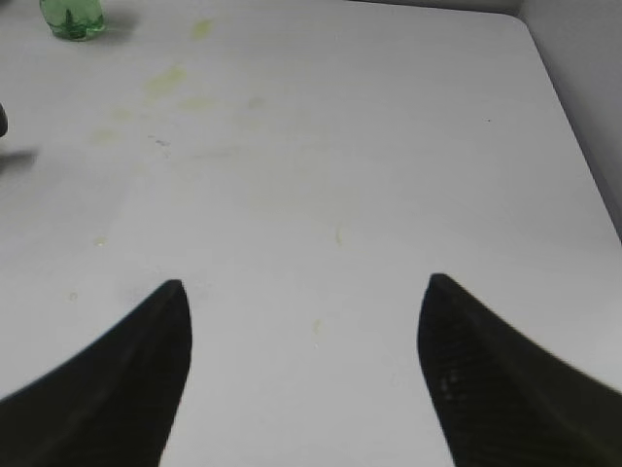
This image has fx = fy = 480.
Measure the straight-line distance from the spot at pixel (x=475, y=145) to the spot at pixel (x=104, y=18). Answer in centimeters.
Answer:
43.9 centimeters
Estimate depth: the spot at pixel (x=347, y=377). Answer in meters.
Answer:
0.321 meters
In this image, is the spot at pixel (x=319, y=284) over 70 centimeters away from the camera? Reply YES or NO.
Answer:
NO
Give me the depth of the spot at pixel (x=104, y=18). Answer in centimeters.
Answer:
55.5 centimeters
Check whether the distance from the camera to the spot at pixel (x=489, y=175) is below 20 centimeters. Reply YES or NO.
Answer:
NO
